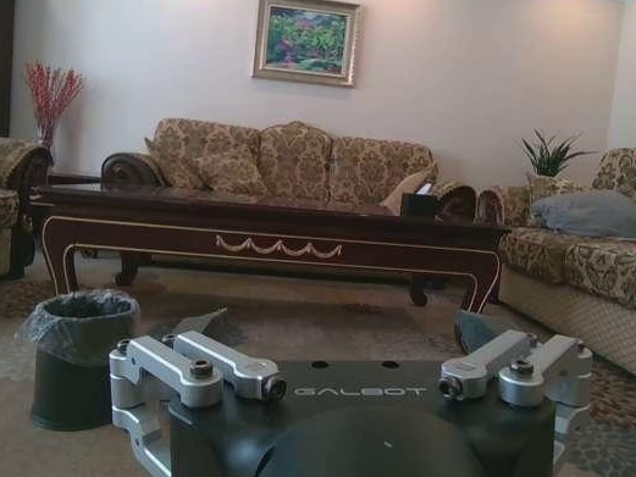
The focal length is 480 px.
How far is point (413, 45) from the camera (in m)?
3.77
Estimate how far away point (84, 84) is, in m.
3.61
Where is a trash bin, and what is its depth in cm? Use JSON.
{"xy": [75, 328], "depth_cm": 105.8}
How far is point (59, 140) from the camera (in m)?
3.62
